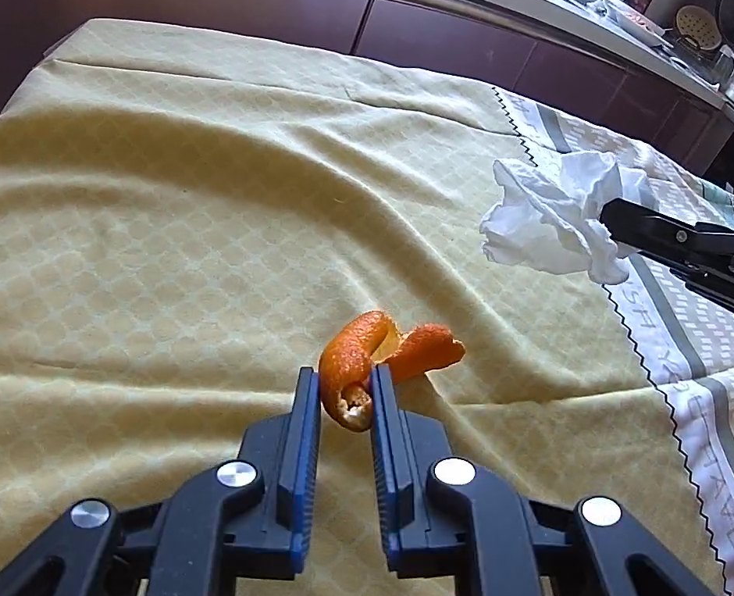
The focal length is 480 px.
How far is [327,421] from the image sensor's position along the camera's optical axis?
0.164 metres

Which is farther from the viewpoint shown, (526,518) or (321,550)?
(321,550)

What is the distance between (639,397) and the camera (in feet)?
0.748

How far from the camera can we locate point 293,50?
35.4cm

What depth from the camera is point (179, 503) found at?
0.226ft

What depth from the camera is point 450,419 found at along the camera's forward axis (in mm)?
176

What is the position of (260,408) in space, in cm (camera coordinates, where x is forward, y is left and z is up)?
(15.6, 3.5, -3.8)

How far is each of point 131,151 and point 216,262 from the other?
0.252 feet

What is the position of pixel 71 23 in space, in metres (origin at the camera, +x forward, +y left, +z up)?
(0.404, 0.335, 0.307)

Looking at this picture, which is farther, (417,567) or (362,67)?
(362,67)

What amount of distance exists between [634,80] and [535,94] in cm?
34.4

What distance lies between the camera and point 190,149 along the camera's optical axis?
0.707 feet

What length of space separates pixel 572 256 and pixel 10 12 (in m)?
0.586

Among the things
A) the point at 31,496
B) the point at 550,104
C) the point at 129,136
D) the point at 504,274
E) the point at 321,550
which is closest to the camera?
the point at 31,496

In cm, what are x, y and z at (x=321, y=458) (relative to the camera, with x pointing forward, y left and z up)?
(15.5, 1.5, -5.4)

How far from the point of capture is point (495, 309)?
0.235 meters

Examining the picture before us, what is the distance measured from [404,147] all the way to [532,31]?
1.931 feet

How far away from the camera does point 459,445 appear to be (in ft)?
0.559

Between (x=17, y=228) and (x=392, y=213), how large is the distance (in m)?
0.177

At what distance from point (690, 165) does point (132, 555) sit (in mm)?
1816

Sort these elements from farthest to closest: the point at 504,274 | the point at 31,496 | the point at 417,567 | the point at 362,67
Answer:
the point at 362,67
the point at 504,274
the point at 31,496
the point at 417,567

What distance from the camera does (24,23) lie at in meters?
0.373

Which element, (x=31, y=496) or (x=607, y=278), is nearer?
(x=31, y=496)
